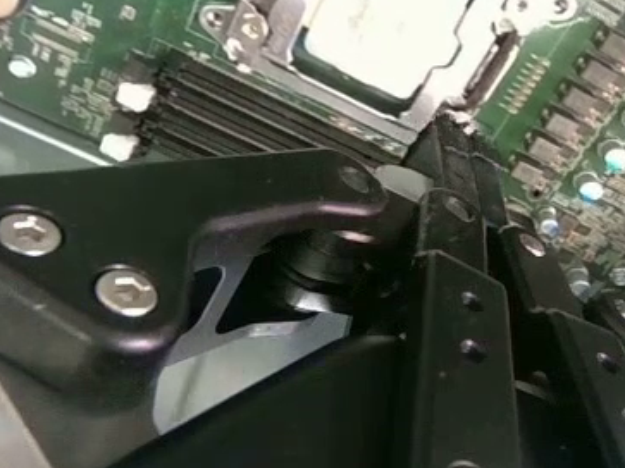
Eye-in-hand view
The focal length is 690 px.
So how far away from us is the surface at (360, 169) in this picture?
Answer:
114 mm
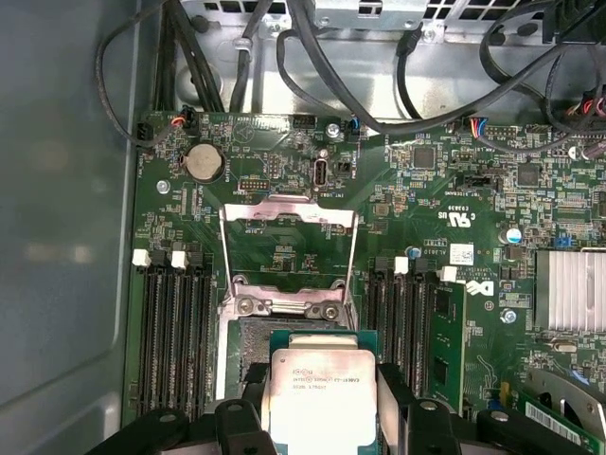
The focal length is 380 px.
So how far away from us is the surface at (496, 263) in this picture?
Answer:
206 mm
